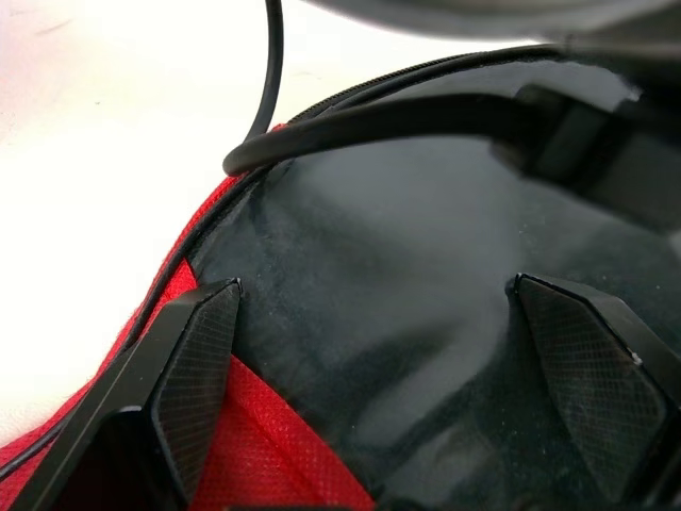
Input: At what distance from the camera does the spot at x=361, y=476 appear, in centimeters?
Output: 8.4 centimeters
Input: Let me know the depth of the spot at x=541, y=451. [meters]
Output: 0.085 meters
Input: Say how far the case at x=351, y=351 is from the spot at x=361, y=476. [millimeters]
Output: 25 millimeters
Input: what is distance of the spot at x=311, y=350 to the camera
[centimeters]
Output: 9.7 centimeters
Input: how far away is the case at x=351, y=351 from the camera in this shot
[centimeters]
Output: 9.6 centimeters
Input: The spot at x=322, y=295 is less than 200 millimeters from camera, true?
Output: Yep
